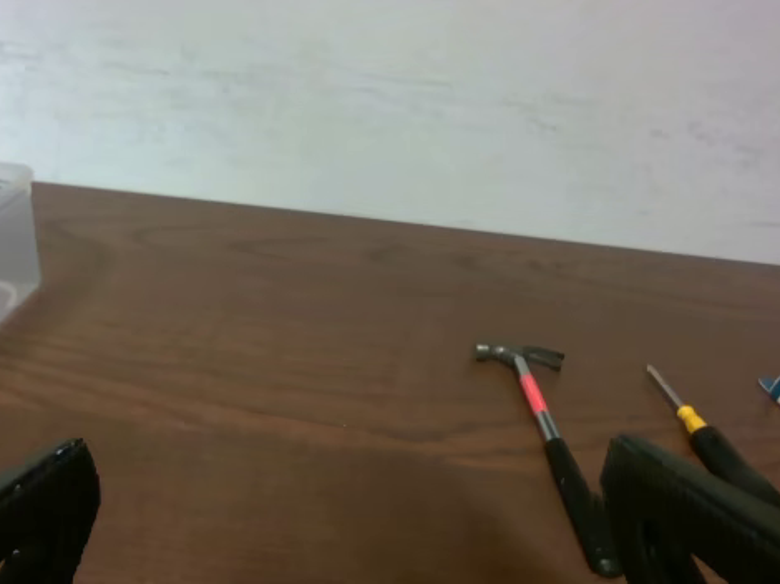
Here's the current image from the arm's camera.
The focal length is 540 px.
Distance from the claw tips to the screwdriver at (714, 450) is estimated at 13.1 inches.
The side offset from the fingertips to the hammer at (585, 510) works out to 5.2 inches right.
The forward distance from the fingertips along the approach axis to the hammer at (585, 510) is 5.5 inches.
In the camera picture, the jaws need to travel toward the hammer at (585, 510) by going down.
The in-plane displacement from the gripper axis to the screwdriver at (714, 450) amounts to 9.0 inches right and 6.2 inches down.
